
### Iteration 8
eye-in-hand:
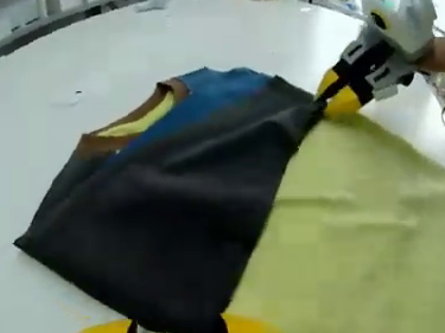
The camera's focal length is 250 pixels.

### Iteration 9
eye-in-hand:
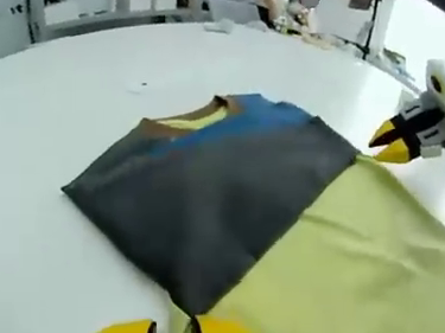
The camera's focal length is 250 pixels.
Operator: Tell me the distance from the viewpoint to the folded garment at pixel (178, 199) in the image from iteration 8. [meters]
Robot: 0.172 m.
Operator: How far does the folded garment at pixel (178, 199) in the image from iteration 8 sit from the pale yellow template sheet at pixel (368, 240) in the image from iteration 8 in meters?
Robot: 0.150 m.
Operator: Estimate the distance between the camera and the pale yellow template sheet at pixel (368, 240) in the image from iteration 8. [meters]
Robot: 0.168 m.
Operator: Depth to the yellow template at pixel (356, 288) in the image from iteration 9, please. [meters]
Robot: 0.167 m.
